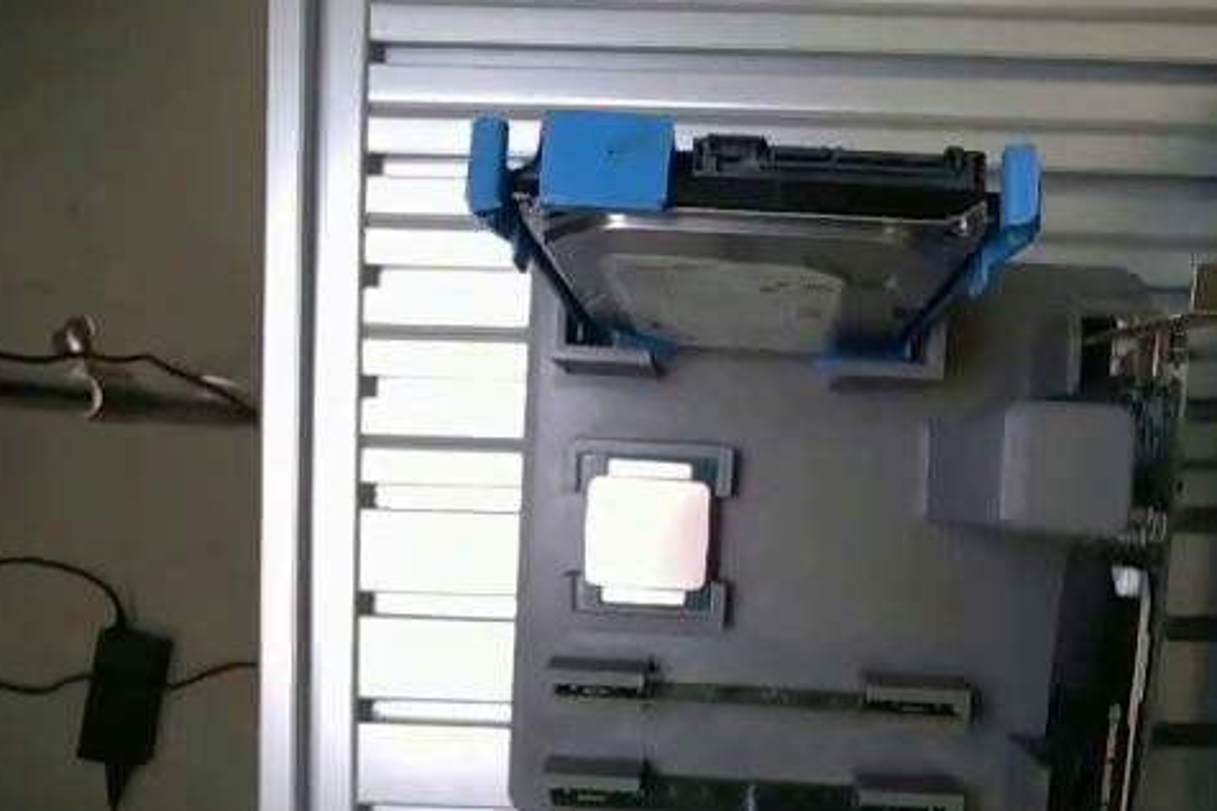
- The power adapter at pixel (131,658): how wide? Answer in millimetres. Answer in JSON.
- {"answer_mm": 95}
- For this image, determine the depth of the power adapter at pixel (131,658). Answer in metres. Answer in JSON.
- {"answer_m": 1.190}
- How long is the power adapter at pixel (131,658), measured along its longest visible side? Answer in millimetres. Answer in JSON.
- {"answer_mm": 197}
